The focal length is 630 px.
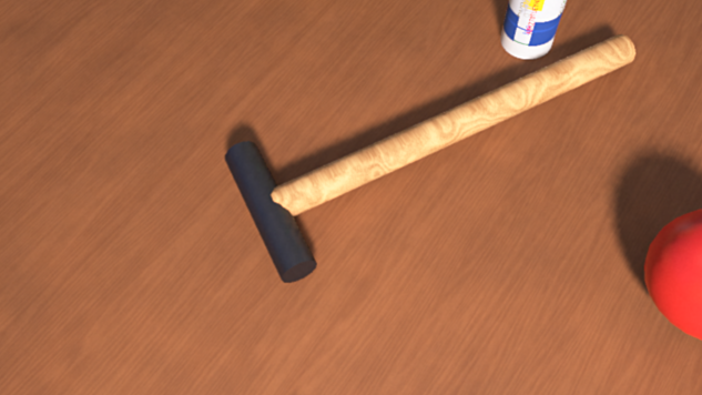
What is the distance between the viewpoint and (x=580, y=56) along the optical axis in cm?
49.7

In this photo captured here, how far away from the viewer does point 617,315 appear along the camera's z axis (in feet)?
1.38

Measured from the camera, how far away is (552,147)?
487 millimetres

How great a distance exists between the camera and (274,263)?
17.04 inches

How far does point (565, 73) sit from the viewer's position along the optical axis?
1.609 ft

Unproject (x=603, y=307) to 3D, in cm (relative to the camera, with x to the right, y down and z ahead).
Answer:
(16.8, 7.3, 42.4)

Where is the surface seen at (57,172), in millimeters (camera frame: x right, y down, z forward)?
(-234, -20, 496)

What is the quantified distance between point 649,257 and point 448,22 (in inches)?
10.51

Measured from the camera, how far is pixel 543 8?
480 mm

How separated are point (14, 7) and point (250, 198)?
0.34 metres

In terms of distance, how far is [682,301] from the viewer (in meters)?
0.37

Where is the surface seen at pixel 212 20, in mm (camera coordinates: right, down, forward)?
(-127, -162, 570)

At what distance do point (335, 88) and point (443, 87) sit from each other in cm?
8.9

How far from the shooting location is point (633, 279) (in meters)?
0.43

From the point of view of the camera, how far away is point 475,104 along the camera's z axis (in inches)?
18.84
